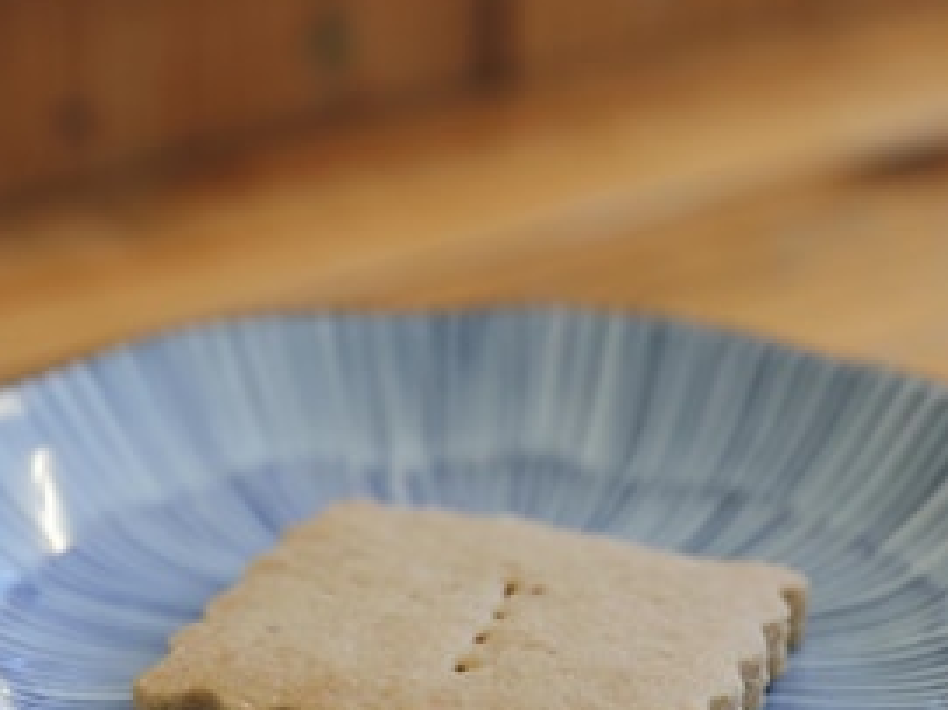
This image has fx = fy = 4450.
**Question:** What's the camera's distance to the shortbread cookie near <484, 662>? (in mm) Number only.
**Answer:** 488

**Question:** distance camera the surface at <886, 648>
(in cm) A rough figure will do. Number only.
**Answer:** 51

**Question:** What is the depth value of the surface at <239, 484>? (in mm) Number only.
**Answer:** 550

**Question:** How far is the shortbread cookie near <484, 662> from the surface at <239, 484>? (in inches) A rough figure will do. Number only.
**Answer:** 3

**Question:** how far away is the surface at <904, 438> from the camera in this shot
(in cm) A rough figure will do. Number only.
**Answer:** 54

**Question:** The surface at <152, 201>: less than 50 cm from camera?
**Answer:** No

